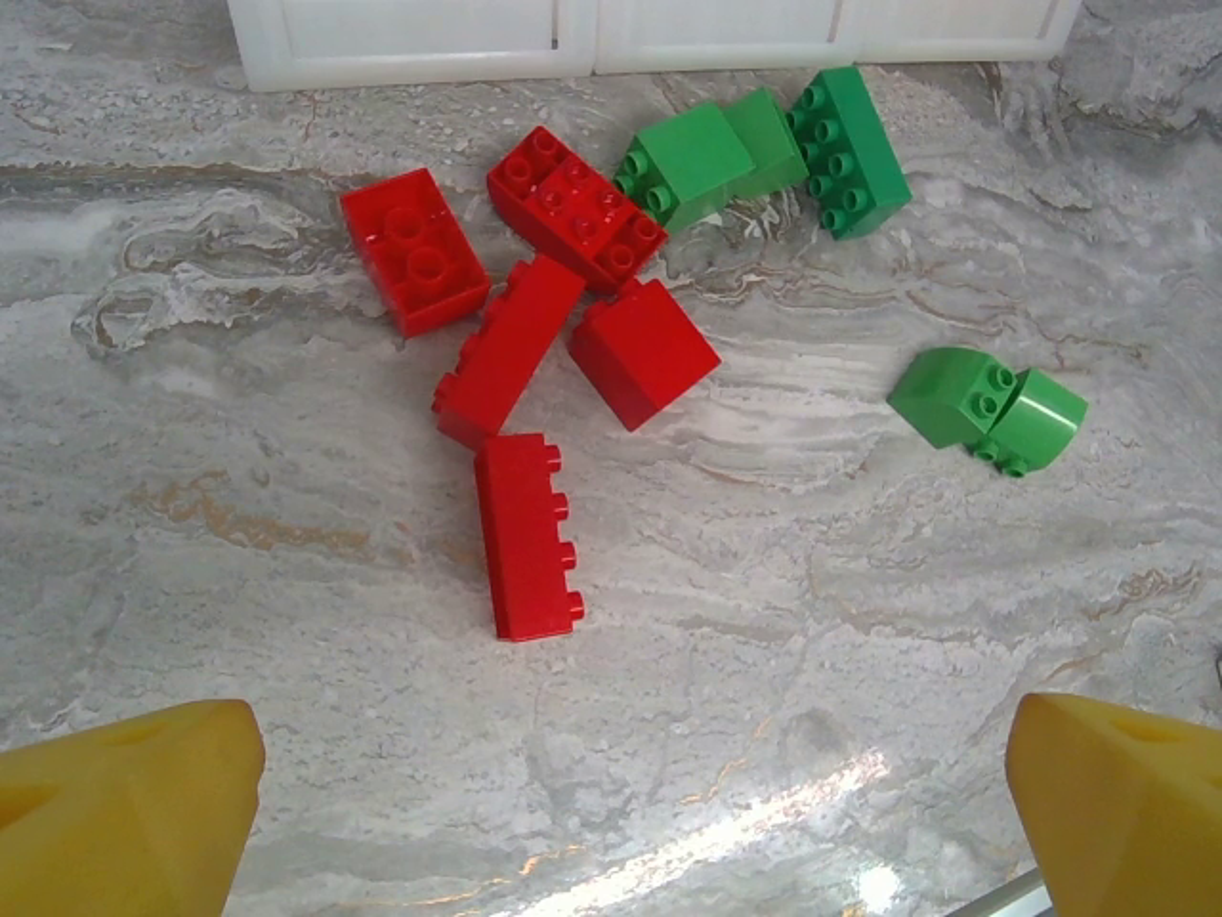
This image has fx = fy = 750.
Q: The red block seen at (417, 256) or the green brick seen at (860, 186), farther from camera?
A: the green brick
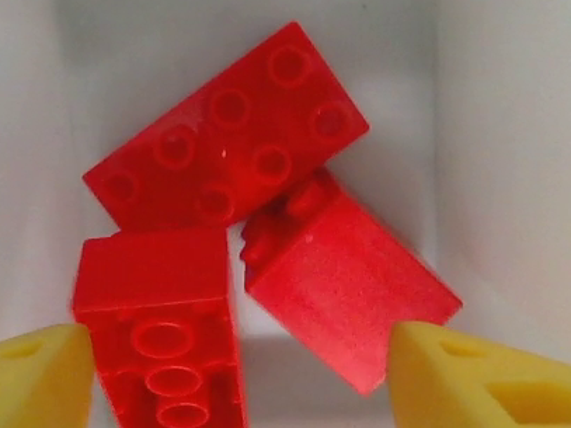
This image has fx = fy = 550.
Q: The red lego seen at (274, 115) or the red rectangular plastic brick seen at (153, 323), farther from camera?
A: the red lego
